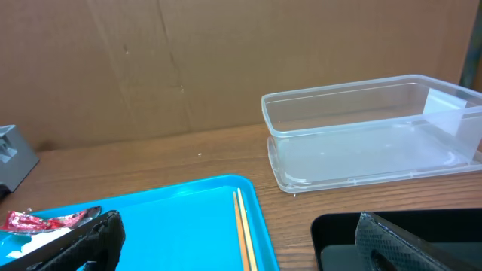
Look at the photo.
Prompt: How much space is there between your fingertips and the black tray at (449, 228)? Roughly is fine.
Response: Estimated at 28 centimeters.

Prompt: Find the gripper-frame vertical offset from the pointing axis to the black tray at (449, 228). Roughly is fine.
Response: The gripper should go 13 centimeters down.

